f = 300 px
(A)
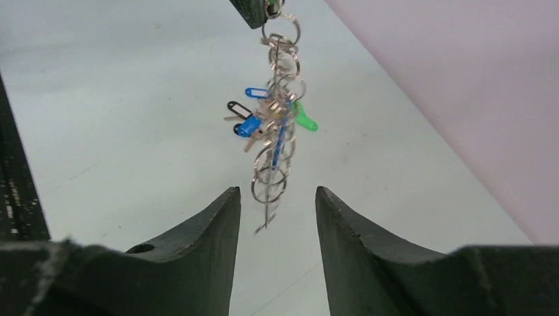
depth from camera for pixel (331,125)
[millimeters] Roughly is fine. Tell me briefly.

Around 555mm.

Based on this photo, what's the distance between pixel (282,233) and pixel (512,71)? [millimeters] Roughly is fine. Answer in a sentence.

I'd say 494mm.

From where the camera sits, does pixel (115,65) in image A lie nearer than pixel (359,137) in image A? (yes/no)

yes

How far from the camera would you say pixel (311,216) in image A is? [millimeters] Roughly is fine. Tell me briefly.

Somewhere near 441mm.

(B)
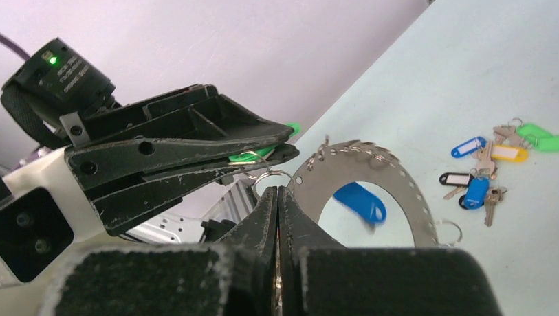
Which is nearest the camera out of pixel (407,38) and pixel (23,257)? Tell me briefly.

Pixel (23,257), by the look of it.

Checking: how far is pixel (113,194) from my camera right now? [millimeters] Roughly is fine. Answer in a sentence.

Pixel (113,194) sits about 169mm away.

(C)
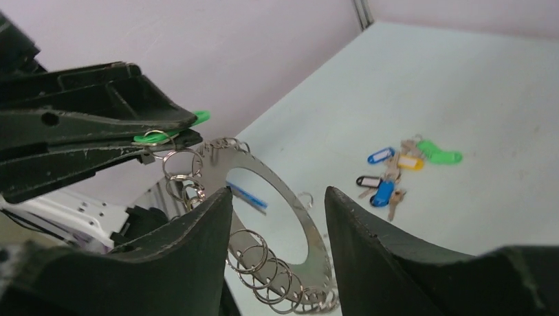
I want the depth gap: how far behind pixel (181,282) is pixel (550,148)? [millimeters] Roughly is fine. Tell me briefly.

330mm more distance.

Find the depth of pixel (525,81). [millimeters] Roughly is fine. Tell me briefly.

486mm or so.

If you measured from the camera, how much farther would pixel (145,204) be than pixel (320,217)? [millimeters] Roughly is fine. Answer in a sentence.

It's 282mm deeper.

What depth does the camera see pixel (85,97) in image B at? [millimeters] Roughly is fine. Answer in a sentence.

Its depth is about 222mm.

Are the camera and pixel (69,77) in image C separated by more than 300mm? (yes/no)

no

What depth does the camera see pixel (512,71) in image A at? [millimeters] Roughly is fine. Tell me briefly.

Roughly 518mm.

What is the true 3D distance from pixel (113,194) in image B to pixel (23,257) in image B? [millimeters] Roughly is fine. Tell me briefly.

54mm

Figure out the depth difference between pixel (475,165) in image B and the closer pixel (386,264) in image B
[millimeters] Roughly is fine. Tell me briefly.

About 390mm further away.

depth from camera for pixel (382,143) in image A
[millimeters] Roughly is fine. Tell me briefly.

Depth: 575mm.

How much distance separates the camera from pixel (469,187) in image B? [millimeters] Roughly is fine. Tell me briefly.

Looks like 402mm.

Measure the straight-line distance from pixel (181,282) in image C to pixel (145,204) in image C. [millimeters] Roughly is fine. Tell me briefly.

roughly 795mm

